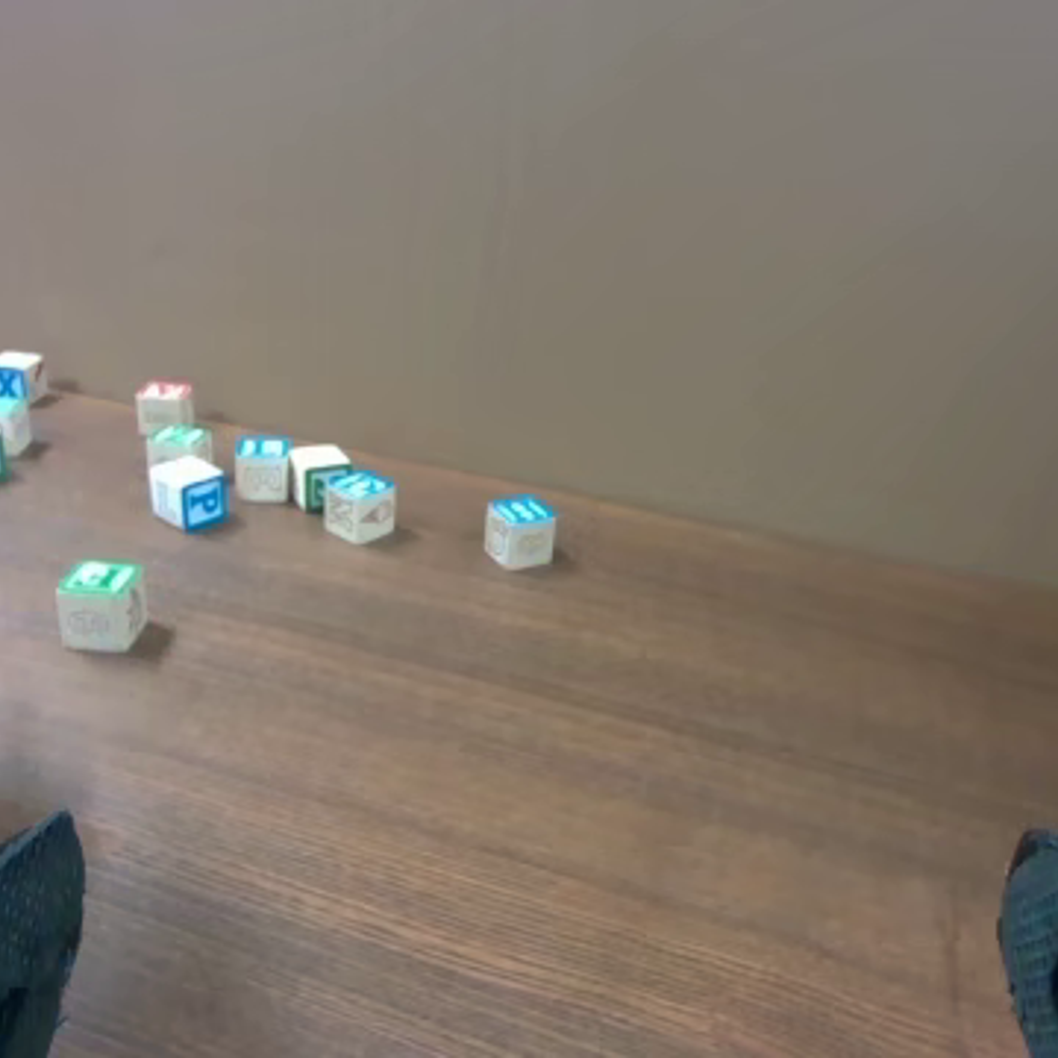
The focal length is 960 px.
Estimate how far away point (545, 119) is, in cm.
56.1
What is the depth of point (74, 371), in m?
0.725
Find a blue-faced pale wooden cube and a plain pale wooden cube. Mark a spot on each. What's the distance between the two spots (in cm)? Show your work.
Blue-faced pale wooden cube: at (183, 480), depth ≈ 54.1 cm
Plain pale wooden cube: at (98, 592), depth ≈ 42.4 cm
Difference in the image plane ≈ 5.6 cm
Depth difference = 54.1 − 42.4 = 11.7 cm
Distance = √(difference in the image plane² + depth difference²) = √(5.6² + 11.7²) = 13.0 cm
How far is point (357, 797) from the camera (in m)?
0.368
